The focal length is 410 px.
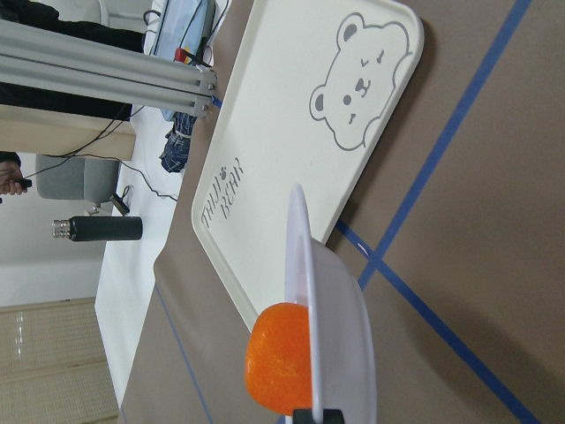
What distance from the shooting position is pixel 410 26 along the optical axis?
0.326 m

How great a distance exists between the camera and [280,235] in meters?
0.469

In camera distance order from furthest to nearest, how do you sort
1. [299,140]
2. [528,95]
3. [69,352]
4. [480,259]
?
[69,352] → [299,140] → [480,259] → [528,95]

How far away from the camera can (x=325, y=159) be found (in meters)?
0.407

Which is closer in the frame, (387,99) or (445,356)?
(445,356)

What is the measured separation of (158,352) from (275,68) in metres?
0.580

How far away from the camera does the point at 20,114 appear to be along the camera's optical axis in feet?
3.641

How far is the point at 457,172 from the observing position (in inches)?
11.71

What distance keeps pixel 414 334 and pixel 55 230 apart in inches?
41.27

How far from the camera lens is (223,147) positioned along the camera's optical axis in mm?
577

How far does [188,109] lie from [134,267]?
31.47 inches

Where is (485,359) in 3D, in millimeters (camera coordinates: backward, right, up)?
(-280, 138, -102)

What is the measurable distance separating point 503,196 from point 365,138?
131 mm

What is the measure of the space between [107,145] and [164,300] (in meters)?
0.682

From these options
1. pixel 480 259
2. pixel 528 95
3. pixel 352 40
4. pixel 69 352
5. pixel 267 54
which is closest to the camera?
pixel 528 95

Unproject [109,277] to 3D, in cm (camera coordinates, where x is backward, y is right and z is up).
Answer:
(-151.4, -64.8, -24.9)

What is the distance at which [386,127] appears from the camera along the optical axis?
0.349 meters

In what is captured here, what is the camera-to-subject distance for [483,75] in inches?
11.12

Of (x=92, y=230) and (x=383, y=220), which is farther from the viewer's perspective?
(x=92, y=230)

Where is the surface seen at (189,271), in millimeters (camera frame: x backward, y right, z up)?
(-670, -155, -100)

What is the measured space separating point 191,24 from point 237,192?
51.9cm

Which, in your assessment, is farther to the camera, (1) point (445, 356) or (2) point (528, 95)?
(1) point (445, 356)

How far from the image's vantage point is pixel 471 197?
11.37 inches
